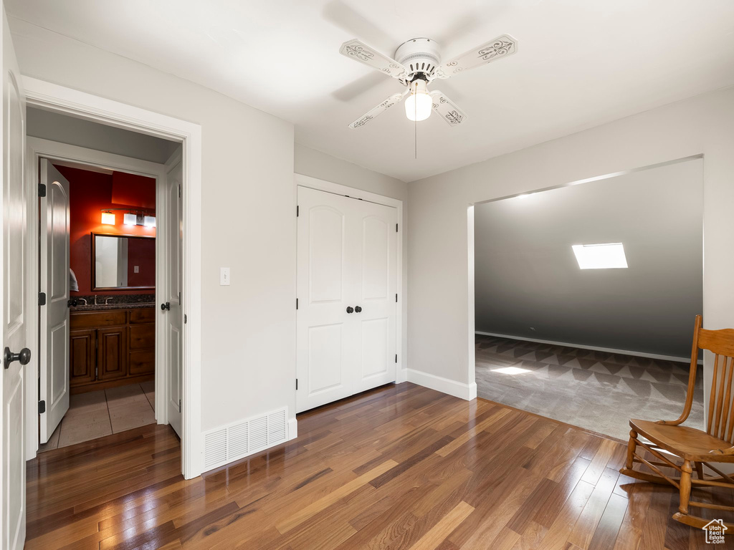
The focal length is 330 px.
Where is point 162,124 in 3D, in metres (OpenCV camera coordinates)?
(-1.21, -0.89, 1.95)

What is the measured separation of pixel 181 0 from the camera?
1.42 meters

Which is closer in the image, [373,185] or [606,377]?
[373,185]

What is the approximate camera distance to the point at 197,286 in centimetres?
208

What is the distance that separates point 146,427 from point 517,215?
15.7 ft

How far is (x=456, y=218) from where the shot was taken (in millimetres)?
3482

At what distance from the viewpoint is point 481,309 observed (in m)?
6.75

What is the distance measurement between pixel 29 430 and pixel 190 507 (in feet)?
4.47

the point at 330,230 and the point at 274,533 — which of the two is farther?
the point at 330,230

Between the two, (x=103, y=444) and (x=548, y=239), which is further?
(x=548, y=239)

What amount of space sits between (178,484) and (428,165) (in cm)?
331

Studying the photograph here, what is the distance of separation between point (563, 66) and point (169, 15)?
2.03 meters

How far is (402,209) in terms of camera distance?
12.9 feet

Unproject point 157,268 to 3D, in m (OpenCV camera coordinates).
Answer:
(-1.81, -0.06, 2.83)

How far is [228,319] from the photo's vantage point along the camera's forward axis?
220 centimetres

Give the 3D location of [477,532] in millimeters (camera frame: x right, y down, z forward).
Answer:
(550, 1287, 1642)

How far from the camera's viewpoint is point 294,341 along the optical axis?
2.71m

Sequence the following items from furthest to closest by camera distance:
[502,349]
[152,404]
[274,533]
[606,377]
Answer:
[502,349] → [606,377] → [152,404] → [274,533]

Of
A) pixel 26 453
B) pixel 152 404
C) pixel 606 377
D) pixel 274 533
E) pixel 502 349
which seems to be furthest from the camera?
pixel 502 349

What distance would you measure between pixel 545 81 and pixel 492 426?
259 centimetres

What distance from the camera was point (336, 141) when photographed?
290 cm

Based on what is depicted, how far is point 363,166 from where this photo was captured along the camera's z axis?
11.4ft

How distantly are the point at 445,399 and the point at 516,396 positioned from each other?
0.83 metres
